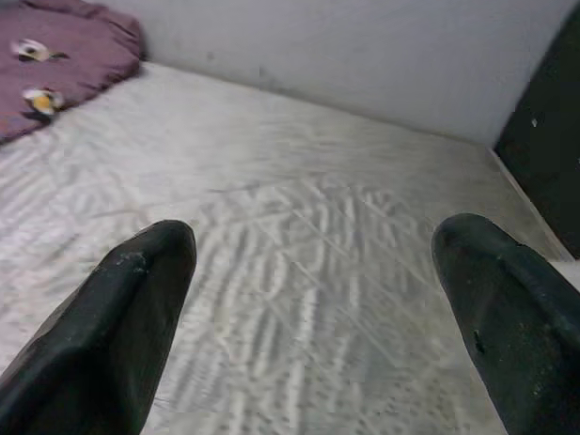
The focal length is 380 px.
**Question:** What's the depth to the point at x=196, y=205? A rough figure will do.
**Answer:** About 74 centimeters.

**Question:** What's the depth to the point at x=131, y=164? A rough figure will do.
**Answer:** About 80 centimeters.

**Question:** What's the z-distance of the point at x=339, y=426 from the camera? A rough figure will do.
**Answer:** About 46 centimeters.

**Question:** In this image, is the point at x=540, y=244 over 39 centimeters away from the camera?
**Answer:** Yes.

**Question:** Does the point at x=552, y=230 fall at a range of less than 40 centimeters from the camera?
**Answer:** No.

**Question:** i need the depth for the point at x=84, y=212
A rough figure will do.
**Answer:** About 66 centimeters.

